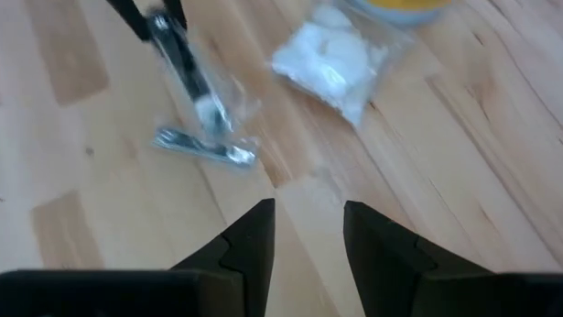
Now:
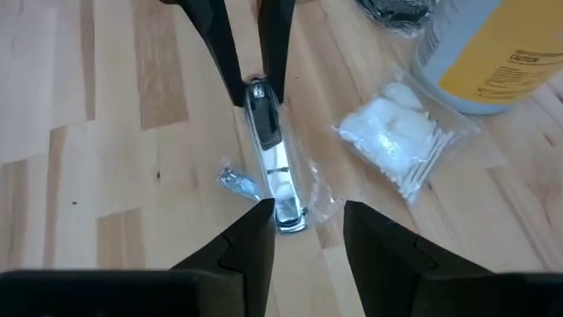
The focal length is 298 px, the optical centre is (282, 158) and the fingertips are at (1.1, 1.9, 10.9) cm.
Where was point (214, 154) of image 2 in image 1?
[145, 116]
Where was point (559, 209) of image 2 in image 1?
[495, 104]
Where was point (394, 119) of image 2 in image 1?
[325, 43]
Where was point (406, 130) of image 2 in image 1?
[340, 52]
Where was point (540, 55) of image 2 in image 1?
out of view
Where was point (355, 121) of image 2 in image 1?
[286, 52]
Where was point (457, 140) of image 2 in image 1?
[392, 54]
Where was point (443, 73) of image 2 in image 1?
out of view
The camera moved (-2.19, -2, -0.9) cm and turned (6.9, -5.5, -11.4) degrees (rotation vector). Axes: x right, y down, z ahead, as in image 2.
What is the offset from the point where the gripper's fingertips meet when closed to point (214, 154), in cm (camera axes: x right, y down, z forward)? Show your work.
In image 1: (145, 116)
Lens distortion: small
Without the rotation = (145, 116) rotated by (-6.9, 5.5, 11.4) degrees = (187, 131)
Shift in x = 187 - 214 = -27 px
Pixels from centre = 187 - 282 = -95 px
Depth = (focal length * move right - pixels from centre * move ahead) / shift = (298 * (-2.19) - (-95) * (-0.9)) / (-27) = (-652.62 - 85.5) / (-27) = -738.12 / (-27) = 27.3 cm
Right of the camera = (x - centre x) * depth / focal length = (214 - 282) * 27.3 / 298 = -6.2 cm
Down from the camera = (y - centre y) * depth / focal length = (154 - 158) * 27.3 / 298 = -0.4 cm
From the fingertips = (right, down, depth) - fingertips = (-6.2, -0.4, 27.3) - (1.1, 1.9, 10.9) = (-7.3, -2.3, 16.4) cm
Between the fingers? no
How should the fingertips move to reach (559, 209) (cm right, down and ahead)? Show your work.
In image 1: (495, 104)
Lens distortion: small
Without the rotation = (495, 104) rotated by (-6.9, 5.5, 11.4) degrees = (543, 186)
Shift in y = 186 - 209 = -23 px
Pixels from centre = 186 - 158 = 28 px
Depth = (focal length * move down - pixels from centre * move ahead) / shift = (298 * (-2) - 28 * (-0.9)) / (-23) = (-596 - (-25.2)) / (-23) = -570.8 / (-23) = 24.8 cm
Right of the camera ~ 23.4 cm
Down from the camera ~ 4.2 cm
From the fingertips = (right, down, depth) - fingertips = (23.4, 4.2, 24.8) - (1.1, 1.9, 10.9) = (22.3, 2.3, 13.9) cm
Between the fingers? no
